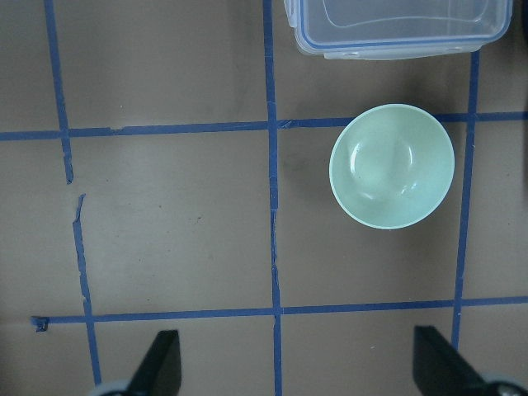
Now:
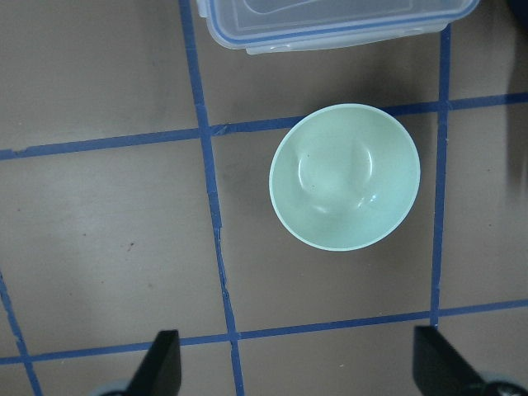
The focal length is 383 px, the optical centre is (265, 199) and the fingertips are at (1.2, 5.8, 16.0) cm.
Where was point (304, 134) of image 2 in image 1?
[357, 129]
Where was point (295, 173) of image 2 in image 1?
[347, 163]
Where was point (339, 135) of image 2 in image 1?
[385, 134]
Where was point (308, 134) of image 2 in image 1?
[360, 130]
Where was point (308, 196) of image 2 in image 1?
[356, 184]
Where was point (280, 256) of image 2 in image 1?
[326, 238]
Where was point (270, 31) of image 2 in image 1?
[344, 41]
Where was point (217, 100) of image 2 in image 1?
[285, 99]
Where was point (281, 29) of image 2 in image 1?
[353, 40]
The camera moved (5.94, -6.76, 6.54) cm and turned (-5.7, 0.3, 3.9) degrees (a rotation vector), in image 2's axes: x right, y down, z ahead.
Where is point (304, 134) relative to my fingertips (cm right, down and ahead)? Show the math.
Same point in image 1: (357, 129)
Lens distortion: small
Without the rotation = (357, 129) rotated by (5.7, -0.3, -3.9) degrees = (351, 83)
Shift in y = 83 − 134 = -51 px
Pixels from centre = 83 − 199 = -116 px
Depth = (focal length × move down − pixels from centre × move ahead) / shift = (383 × (-6.76) − (-116) × 6.54) / (-51) = (-2589.08 − (-758.64)) / (-51) = -1830.44 / (-51) = 35.9 cm
Right of the camera = (x − centre x) × depth / focal length = (304 − 265) × 35.9 / 383 = 3.7 cm
Down from the camera = (y − centre y) × depth / focal length = (134 − 199) × 35.9 / 383 = -6.1 cm
Offset = (right, down, depth) − fingertips = (3.7, -6.1, 35.9) − (1.2, 5.8, 16.0) = (2.5, -11.9, 19.9) cm
Between the fingers? no
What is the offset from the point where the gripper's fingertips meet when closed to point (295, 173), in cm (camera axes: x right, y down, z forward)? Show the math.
Same point in image 1: (347, 163)
Lens distortion: small
Without the rotation = (347, 163) rotated by (5.7, -0.3, -3.9) degrees = (342, 119)
Shift in y = 119 − 173 = -54 px
Pixels from centre = 119 − 199 = -80 px
Depth = (focal length × move down − pixels from centre × move ahead) / shift = (383 × (-6.76) − (-80) × 6.54) / (-54) = (-2589.08 − (-523.2)) / (-54) = -2065.88 / (-54) = 38.3 cm
Right of the camera = (x − centre x) × depth / focal length = (295 − 265) × 38.3 / 383 = 3.0 cm
Down from the camera = (y − centre y) × depth / focal length = (173 − 199) × 38.3 / 383 = -2.6 cm
Offset = (right, down, depth) − fingertips = (3.0, -2.6, 38.3) − (1.2, 5.8, 16.0) = (1.8, -8.4, 22.3) cm
Between the fingers? no
